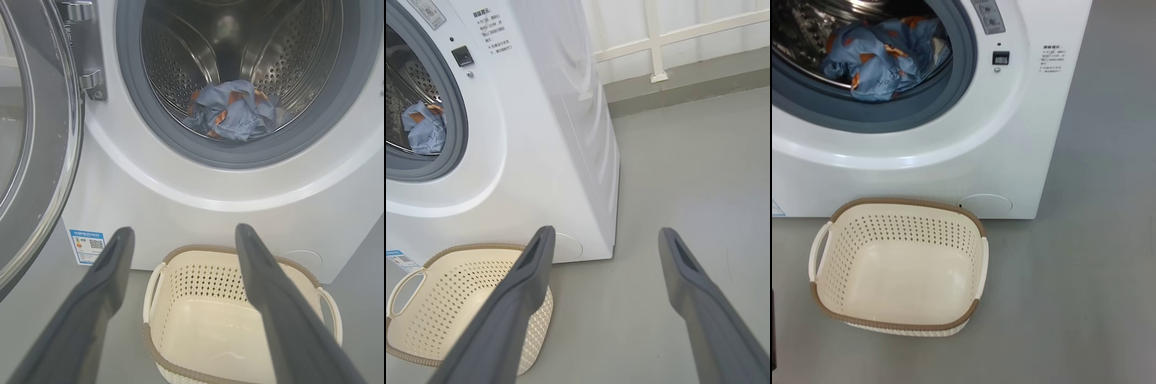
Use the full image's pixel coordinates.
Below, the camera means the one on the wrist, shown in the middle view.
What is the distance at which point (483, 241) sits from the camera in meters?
0.553

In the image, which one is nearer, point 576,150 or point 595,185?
point 576,150

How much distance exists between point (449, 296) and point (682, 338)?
18.68 inches

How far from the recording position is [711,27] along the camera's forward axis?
849mm

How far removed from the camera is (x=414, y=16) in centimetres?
30.5

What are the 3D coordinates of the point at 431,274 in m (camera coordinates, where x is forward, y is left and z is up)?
(0.551, 0.298, -0.169)

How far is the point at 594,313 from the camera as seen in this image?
0.465 metres

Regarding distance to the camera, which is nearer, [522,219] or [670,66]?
[522,219]

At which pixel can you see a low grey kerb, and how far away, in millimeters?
(764, 70), 789 millimeters

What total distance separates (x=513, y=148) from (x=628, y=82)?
0.796 metres

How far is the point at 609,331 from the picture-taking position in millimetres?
431

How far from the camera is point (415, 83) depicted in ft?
2.145

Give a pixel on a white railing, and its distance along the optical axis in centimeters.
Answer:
[684, 33], 86.6 centimeters

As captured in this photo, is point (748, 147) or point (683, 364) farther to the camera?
point (748, 147)

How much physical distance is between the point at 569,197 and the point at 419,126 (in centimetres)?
29.3

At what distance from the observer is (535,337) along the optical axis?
16.63 inches

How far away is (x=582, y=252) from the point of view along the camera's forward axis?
52.8 cm

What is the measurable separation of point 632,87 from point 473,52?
764 millimetres

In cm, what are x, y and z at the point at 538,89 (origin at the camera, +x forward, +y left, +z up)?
(32.1, 4.8, 12.6)
